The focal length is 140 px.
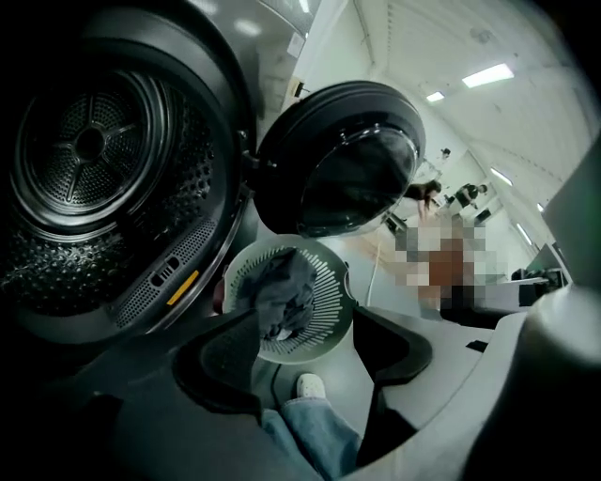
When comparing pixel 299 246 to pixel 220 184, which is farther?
pixel 299 246

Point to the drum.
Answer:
(90, 145)

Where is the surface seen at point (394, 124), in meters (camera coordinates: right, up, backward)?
(0.159, 0.202, -0.182)

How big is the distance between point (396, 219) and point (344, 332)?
2.051 meters

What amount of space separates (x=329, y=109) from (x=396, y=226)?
2013 mm

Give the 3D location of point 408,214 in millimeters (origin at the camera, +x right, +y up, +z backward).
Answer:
(1627, 387, -1896)

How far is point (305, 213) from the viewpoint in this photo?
302 mm

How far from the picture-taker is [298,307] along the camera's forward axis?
0.478 meters

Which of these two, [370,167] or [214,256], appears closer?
[370,167]

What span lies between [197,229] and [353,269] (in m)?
0.780

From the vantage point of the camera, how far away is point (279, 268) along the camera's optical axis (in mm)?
433

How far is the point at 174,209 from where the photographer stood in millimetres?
250

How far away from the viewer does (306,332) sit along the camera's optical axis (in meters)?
0.457

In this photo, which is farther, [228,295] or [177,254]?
[228,295]

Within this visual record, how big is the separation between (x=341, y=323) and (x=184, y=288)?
41.5 cm

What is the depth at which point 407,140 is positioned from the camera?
0.211 meters

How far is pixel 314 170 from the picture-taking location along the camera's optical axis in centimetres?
21.5

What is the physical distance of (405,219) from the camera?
77.81 inches
